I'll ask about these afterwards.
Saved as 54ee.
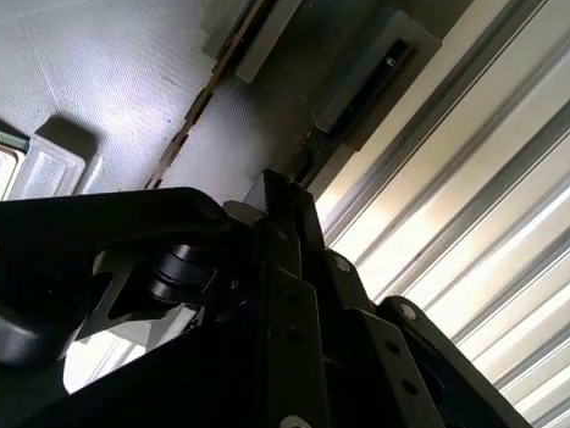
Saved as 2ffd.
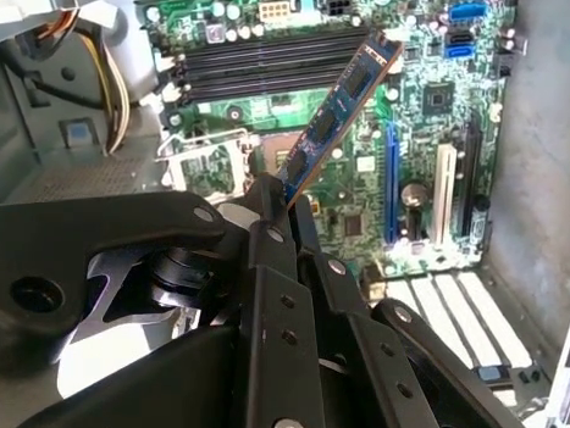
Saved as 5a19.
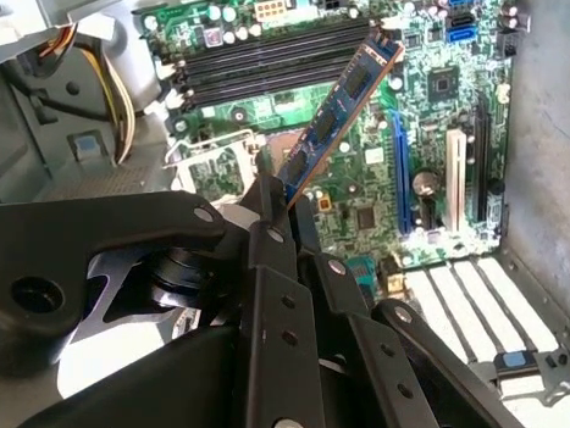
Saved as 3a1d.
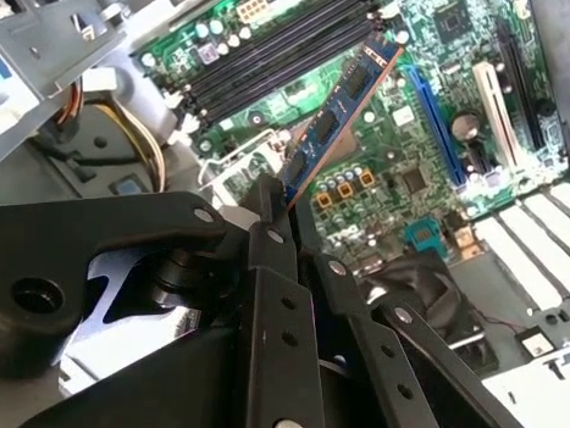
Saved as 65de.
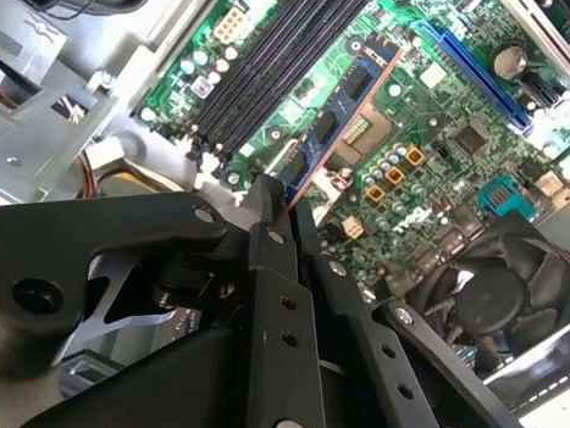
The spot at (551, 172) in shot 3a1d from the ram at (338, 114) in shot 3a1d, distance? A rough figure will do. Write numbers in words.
twelve inches
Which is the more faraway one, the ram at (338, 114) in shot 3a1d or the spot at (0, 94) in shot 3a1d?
the spot at (0, 94) in shot 3a1d
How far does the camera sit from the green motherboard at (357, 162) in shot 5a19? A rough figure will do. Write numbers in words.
fifteen inches
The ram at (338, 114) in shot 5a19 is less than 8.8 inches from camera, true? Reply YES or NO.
YES
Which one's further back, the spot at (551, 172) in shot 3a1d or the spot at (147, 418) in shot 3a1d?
the spot at (551, 172) in shot 3a1d
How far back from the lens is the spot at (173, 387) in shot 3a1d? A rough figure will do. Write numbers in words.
three inches
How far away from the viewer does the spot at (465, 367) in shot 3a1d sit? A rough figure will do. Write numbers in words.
four inches
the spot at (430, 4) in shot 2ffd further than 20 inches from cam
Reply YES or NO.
NO
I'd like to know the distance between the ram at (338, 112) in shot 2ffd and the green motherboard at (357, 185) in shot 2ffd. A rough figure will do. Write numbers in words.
nine inches
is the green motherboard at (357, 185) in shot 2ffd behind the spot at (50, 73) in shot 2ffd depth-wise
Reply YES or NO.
YES
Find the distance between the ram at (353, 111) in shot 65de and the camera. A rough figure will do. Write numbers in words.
six inches
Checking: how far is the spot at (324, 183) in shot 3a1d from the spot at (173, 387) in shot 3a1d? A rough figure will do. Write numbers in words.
twelve inches
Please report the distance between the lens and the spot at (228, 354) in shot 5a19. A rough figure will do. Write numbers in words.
three inches
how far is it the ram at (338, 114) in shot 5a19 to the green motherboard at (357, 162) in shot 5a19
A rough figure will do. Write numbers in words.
nine inches
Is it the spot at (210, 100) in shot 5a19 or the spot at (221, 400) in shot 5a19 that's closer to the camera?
the spot at (221, 400) in shot 5a19
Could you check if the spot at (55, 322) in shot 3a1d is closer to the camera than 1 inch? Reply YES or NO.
NO
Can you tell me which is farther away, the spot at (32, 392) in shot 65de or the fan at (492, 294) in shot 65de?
the fan at (492, 294) in shot 65de
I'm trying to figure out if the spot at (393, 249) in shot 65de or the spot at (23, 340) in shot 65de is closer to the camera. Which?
the spot at (23, 340) in shot 65de
